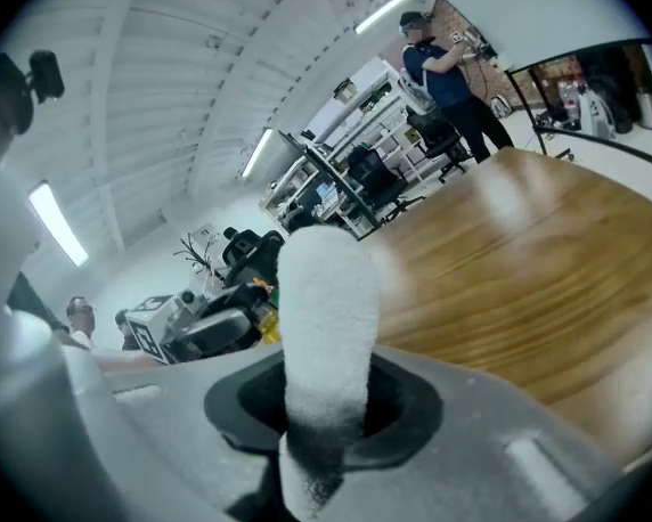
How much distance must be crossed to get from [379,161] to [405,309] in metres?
2.40

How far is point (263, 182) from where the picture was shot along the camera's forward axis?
4250 millimetres

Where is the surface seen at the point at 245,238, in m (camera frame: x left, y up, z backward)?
(0.542, 0.147, -1.094)

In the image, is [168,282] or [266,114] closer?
[168,282]

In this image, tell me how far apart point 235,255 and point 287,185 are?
331.8 cm

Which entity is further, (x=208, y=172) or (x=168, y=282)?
(x=208, y=172)

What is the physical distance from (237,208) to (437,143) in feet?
12.77

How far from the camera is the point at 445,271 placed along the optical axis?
0.803ft

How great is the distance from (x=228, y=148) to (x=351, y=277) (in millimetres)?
3500

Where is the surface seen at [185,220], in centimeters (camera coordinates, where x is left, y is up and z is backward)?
(255.9, 71.3, -257.5)

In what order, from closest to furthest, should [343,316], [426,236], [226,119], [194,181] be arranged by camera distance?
[343,316] < [426,236] < [226,119] < [194,181]

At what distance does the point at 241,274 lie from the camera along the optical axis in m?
1.05

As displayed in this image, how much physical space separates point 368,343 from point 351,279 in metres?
0.03

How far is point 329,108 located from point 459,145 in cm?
347.7

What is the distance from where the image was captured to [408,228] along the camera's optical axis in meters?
0.42

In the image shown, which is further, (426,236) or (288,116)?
(288,116)

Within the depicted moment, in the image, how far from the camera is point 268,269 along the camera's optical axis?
3.814 ft

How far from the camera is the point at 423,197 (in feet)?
6.71

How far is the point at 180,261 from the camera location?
235.4cm

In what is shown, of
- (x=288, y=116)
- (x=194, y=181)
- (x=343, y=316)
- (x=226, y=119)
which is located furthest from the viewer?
(x=288, y=116)

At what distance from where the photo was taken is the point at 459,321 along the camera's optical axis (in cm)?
17.5

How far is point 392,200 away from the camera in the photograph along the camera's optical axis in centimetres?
186.1

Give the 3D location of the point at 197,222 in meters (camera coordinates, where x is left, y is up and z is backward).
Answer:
(2.376, 0.688, -2.721)
